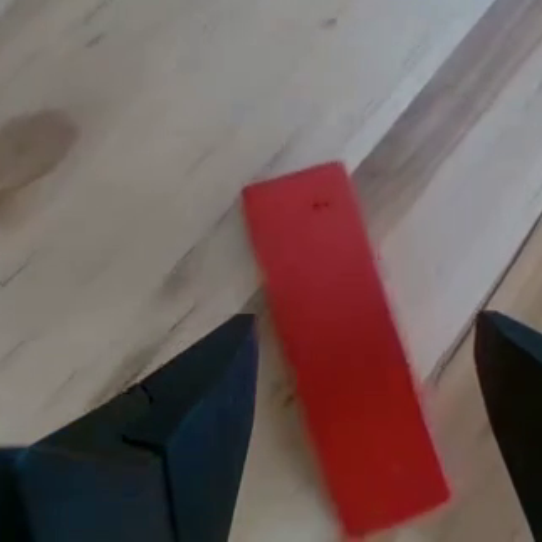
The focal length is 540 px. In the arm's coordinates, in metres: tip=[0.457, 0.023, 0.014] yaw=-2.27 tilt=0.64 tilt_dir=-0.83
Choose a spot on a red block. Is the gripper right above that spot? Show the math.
Red block: at (336, 346)
Spot straight below the gripper: (366, 337)
Offset right in the picture ≈ -0.007 m
Offset up in the picture ≈ -0.002 m
Picture right, in the arm's axes = (cos(yaw), sin(yaw)) = (cos(-2.27), sin(-2.27)) = (-0.644, -0.765)
Picture up, in the arm's axes = (-sin(yaw), cos(yaw)) = (0.765, -0.644)
Move = offset right · picture right + offset up · picture up = -0.007 · (-0.644, -0.765) + (-0.002) · (0.765, -0.644) = (0.003, 0.007) m
New position = tip + move = (0.457, 0.023) + (0.003, 0.007) = (0.460, 0.030) m
Distance to move = √(0.003² + 0.007²) = 0.008 m
Lined up (within 0.02 m)? 0.008 < 0.02, so yes
